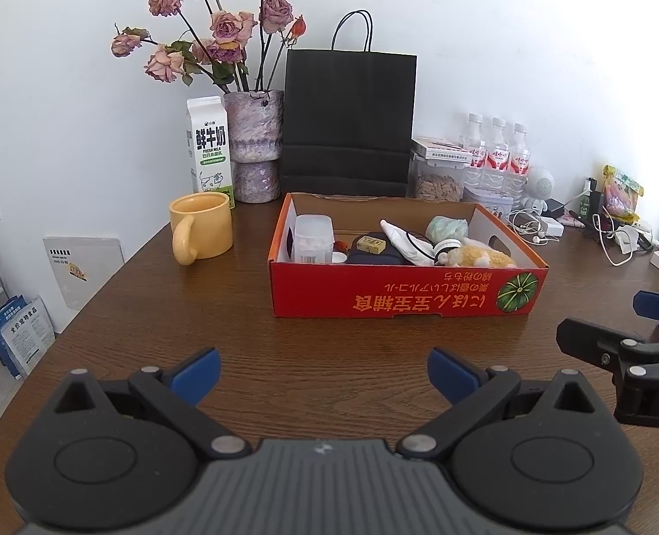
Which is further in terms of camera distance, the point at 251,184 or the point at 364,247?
the point at 251,184

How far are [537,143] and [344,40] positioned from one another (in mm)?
531

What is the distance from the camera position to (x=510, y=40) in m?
0.54

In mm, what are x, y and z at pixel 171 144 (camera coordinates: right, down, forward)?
(-400, -314, 721)

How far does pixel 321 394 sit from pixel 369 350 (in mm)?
71

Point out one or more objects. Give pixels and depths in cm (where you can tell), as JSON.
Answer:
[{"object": "small yellow block", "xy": [370, 242], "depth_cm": 41.4}, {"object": "white cloth", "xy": [403, 241], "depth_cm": 41.7}, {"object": "yellow plush toy", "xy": [479, 254], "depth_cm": 35.3}, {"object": "clear plastic container", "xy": [313, 238]}, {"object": "red cardboard box", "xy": [395, 290], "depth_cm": 33.4}, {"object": "yellow mug", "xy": [201, 226], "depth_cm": 43.5}]

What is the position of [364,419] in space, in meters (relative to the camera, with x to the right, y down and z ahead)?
(0.029, 0.124, 0.244)

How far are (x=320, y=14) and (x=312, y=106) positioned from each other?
245mm

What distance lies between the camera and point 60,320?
108.7cm

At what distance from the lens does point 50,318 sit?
3.572 feet

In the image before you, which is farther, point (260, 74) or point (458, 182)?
point (458, 182)

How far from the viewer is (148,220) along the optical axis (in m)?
0.83

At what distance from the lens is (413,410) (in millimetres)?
251

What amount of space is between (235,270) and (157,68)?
383 mm

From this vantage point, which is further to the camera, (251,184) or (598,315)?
(251,184)

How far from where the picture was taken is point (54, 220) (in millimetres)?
843

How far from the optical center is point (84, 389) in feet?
0.23

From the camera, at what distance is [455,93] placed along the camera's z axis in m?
0.63
